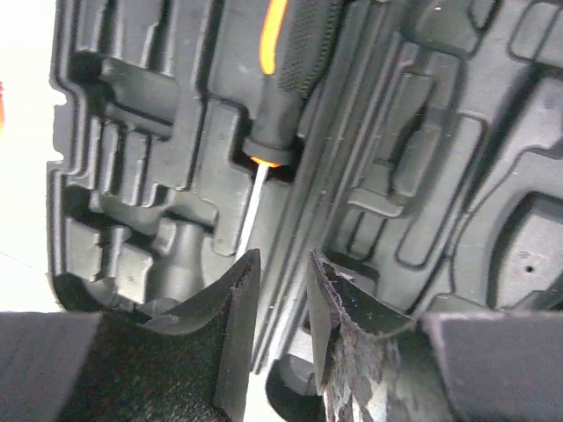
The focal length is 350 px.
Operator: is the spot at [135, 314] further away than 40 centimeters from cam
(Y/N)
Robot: N
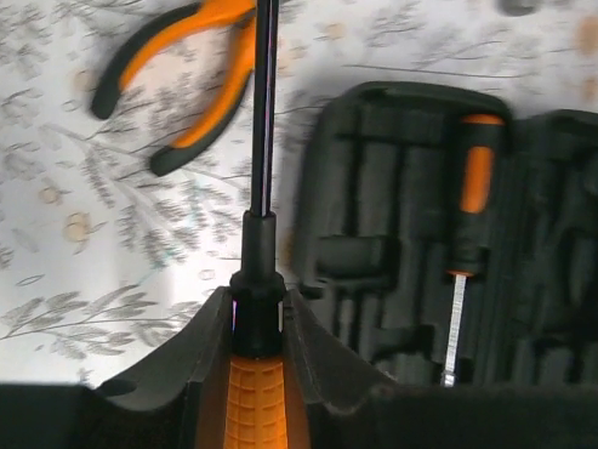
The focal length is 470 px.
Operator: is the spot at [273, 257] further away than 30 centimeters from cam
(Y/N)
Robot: N
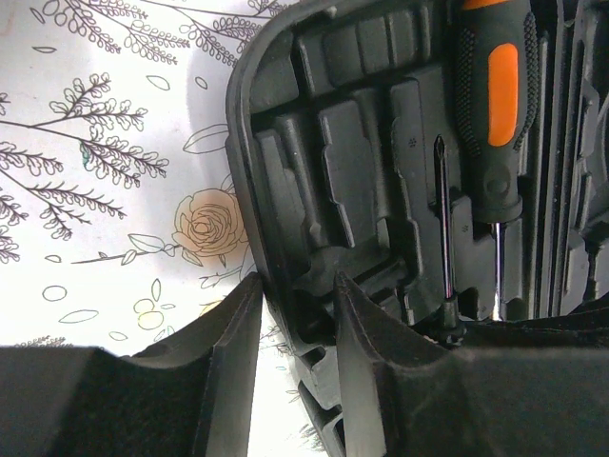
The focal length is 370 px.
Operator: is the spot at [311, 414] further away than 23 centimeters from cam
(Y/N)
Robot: N
